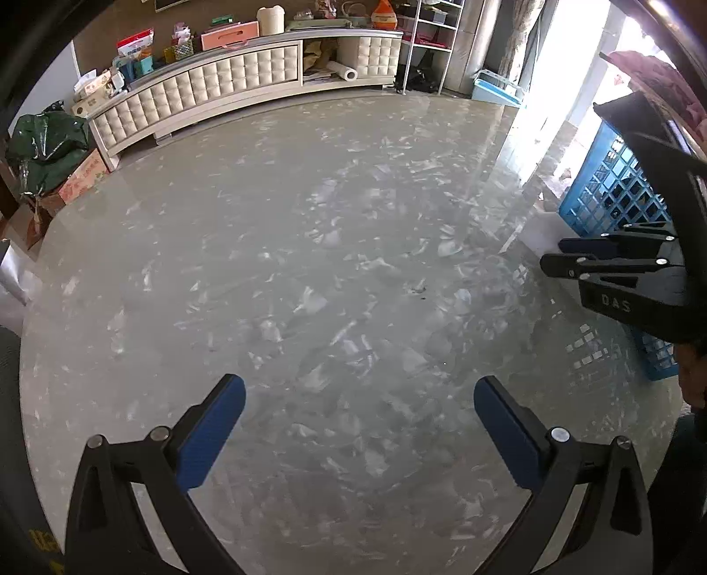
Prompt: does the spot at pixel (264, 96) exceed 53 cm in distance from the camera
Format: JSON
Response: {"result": true}

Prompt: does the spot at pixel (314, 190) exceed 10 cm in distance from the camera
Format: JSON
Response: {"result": true}

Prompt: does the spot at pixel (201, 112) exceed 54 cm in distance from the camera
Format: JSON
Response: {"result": true}

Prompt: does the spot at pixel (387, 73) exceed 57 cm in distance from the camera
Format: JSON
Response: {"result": true}

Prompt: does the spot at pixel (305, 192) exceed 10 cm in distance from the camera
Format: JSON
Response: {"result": true}

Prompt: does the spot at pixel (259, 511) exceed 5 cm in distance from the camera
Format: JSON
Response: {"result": true}

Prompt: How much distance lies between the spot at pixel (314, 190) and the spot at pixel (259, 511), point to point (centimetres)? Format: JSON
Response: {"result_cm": 21.6}

